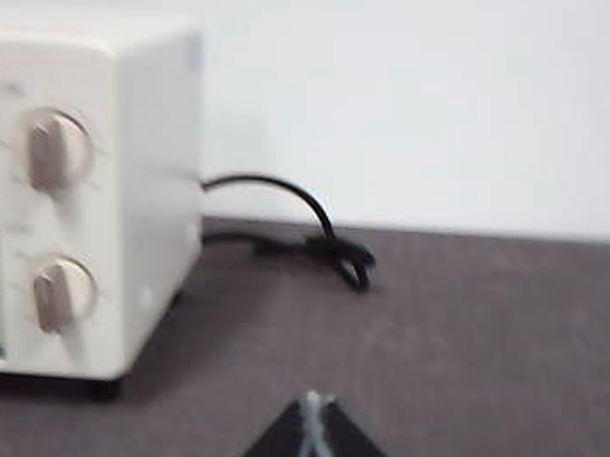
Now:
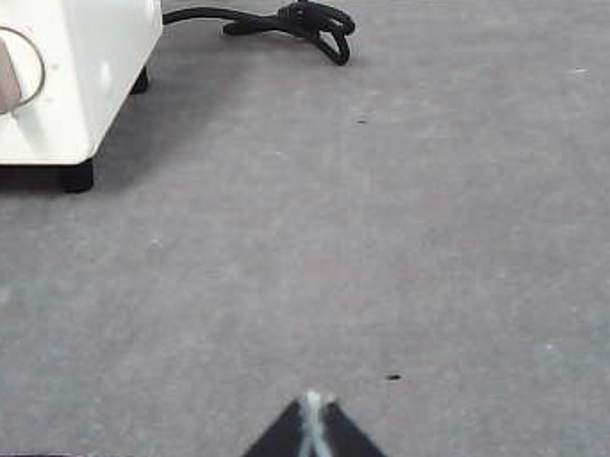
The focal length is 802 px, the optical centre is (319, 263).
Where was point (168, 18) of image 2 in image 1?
[206, 240]
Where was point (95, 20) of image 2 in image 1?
[143, 250]
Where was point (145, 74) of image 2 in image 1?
[180, 293]
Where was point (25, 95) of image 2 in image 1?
[74, 317]
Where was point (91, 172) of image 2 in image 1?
[120, 383]
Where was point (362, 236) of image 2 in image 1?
out of view
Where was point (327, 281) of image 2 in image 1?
out of view
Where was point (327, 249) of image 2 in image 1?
out of view
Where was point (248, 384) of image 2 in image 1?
out of view
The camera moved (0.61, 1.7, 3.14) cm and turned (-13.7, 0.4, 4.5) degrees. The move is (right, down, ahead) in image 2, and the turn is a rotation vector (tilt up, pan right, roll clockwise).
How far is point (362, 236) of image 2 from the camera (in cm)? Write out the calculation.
Match in image 1: out of view, so can't triangulate
Depth ≈ 40.3 cm
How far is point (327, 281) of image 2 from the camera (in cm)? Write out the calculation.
Match in image 1: out of view, so can't triangulate
Depth ≈ 37.2 cm
